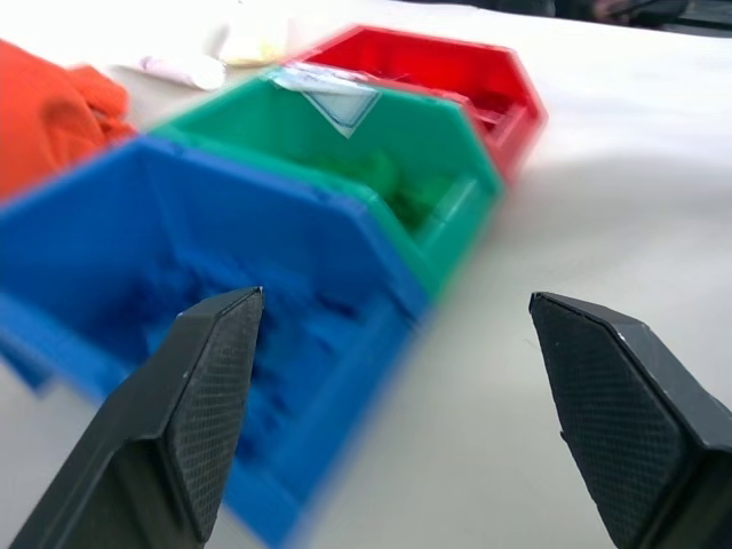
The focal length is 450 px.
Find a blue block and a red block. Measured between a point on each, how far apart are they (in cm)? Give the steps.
Blue block: at (344, 309), depth: about 22.3 cm
Red block: at (484, 77), depth: about 37.0 cm
Offset across the image: about 21.2 cm
Depth offset = 37.0 - 22.3 = 14.7 cm
Total distance = sqrt(offset across the image^2 + depth offset^2) = sqrt(21.2^2 + 14.7^2) = 25.8 cm
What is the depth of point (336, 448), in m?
0.167
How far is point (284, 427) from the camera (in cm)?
15.3
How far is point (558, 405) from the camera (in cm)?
9.0
